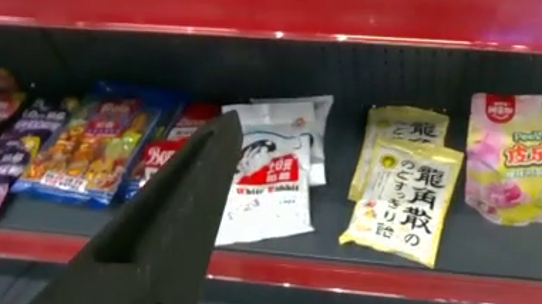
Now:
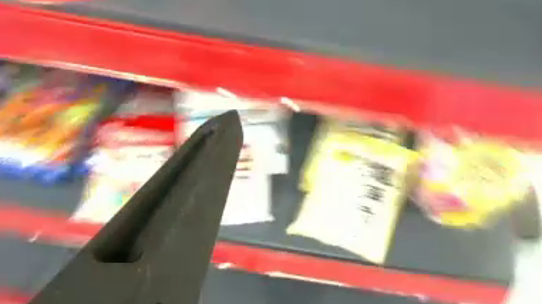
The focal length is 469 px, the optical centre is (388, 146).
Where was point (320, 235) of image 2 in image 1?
[373, 242]
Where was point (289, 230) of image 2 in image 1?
[341, 240]
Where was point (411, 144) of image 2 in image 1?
[458, 144]
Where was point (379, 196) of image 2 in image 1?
[430, 199]
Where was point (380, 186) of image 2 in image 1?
[430, 189]
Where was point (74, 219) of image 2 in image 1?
hidden
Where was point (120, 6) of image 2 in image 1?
out of view
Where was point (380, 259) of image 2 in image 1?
[440, 264]
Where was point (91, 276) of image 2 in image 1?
on the gripper
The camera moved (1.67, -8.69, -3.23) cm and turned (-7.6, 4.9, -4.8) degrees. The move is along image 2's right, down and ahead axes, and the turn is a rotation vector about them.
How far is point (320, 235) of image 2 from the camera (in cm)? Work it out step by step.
Same point in image 1: (373, 242)
Lens distortion: small
Without the rotation = (373, 242) rotated by (7.6, -4.9, 4.8) degrees = (328, 176)
Parallax in y = 176 - 235 = -59 px
Pixels from centre = 176 - 146 = 30 px
Depth = (focal length * move down - pixels from centre * move ahead) / parallax = (469 * (-8.69) - 30 * (-3.23)) / (-59) = (-4075.61 - (-96.9)) / (-59) = -3978.71 / (-59) = 67.4 cm
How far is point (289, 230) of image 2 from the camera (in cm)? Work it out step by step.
Same point in image 1: (341, 240)
Lens distortion: small
Without the rotation = (341, 240) rotated by (7.6, -4.9, 4.8) degrees = (296, 172)
Parallax in y = 172 - 230 = -58 px
Pixels from centre = 172 - 146 = 26 px
Depth = (focal length * move down - pixels from centre * move ahead) / parallax = (469 * (-8.69) - 26 * (-3.23)) / (-58) = (-4075.61 - (-83.98)) / (-58) = -3991.63 / (-58) = 68.8 cm
